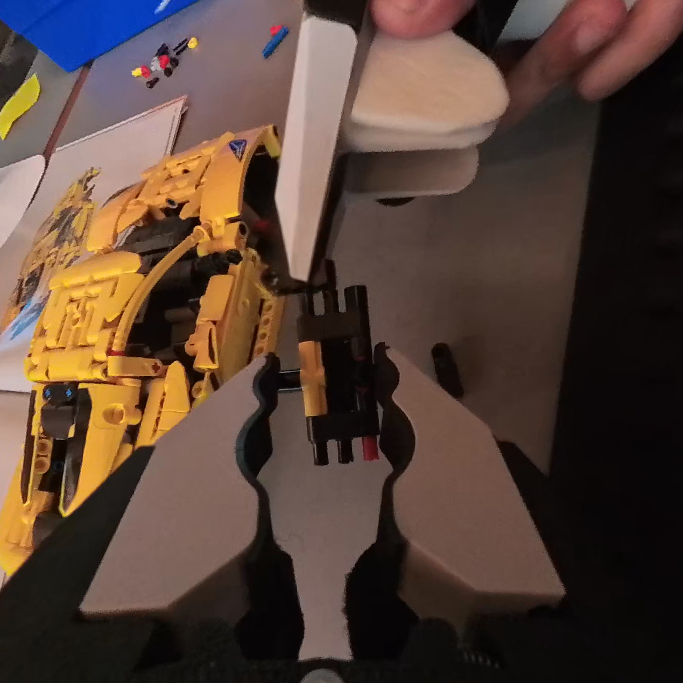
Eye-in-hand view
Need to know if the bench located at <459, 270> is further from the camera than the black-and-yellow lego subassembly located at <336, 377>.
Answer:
Yep.
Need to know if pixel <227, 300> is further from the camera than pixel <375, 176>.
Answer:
Yep.
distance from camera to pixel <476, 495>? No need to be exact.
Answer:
Approx. 8 cm.
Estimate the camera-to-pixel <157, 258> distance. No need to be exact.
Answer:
Approx. 23 cm.
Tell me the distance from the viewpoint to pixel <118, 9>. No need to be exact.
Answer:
Approx. 46 cm.
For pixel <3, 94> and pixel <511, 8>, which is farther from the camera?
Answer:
Pixel <3, 94>.
